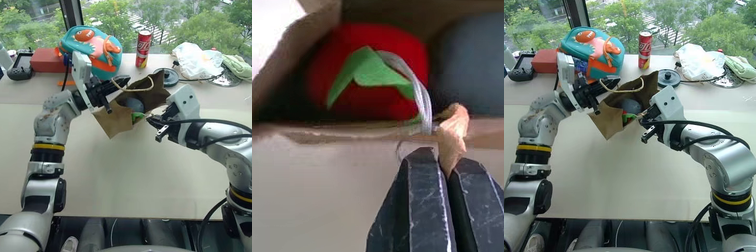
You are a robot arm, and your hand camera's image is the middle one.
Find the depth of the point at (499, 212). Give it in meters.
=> 0.066 m
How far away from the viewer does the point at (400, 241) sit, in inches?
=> 2.4 in
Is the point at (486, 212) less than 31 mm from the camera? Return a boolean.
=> False
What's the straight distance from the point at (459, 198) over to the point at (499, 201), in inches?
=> 0.3 in
